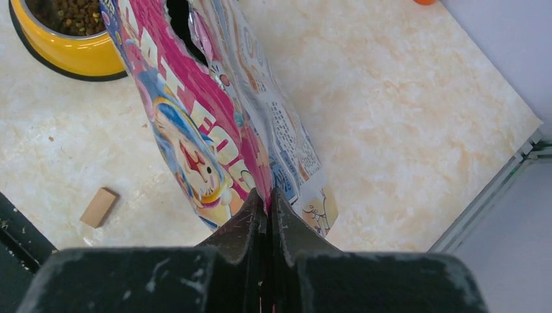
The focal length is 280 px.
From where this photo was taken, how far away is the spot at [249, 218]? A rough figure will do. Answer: 4in
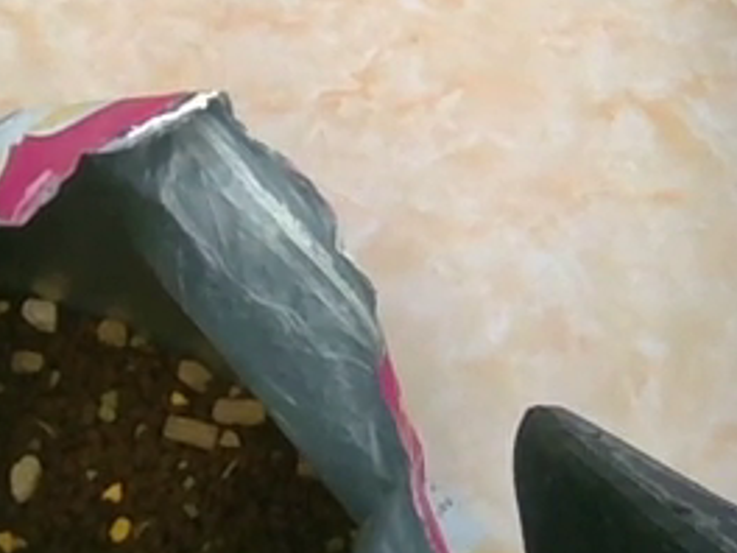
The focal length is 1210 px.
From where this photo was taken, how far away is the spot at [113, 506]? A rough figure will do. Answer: 18in
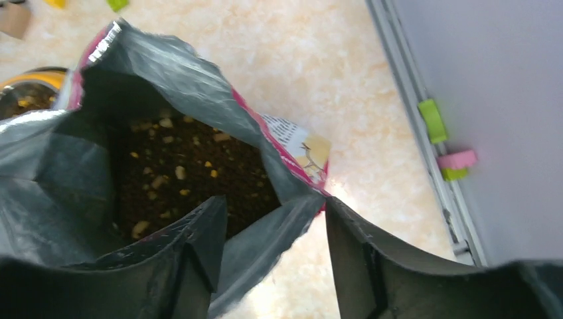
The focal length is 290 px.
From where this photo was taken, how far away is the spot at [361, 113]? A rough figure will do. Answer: 19in
